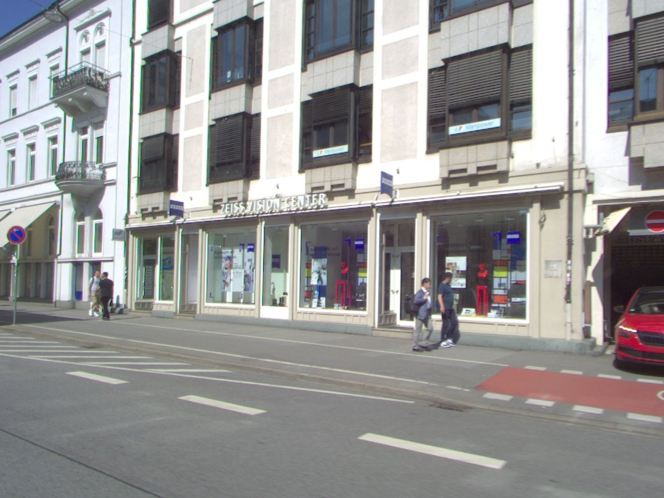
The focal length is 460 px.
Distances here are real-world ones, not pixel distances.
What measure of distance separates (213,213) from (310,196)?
4.90m

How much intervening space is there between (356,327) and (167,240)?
11773 mm

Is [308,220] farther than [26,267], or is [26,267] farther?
[26,267]

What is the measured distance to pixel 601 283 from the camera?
429 inches

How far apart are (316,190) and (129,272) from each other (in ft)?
34.9

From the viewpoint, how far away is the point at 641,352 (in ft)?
25.9

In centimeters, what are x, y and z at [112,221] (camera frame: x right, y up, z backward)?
(-996, 119, -2161)

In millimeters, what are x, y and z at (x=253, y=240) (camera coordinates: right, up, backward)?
(-3002, 294, -18054)

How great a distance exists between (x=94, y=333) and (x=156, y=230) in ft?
22.9

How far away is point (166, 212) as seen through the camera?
19.2 metres

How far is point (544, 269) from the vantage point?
10.7 meters

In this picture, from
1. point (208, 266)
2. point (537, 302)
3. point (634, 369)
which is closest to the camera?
point (634, 369)

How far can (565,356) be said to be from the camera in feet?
32.5

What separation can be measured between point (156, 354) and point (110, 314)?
809 centimetres

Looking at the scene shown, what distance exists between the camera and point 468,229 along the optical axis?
1697cm

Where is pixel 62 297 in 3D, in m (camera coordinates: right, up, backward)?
(-13.41, -2.37, -23.76)

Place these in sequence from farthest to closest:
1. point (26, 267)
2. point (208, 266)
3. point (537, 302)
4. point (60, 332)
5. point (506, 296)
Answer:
point (26, 267)
point (208, 266)
point (60, 332)
point (506, 296)
point (537, 302)

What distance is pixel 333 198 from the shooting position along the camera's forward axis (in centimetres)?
1442

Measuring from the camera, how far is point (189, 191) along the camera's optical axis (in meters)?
18.6

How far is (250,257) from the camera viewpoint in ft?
56.4

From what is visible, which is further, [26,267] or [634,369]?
[26,267]

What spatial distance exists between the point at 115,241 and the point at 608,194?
19.4 m

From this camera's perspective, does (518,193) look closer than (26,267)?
Yes
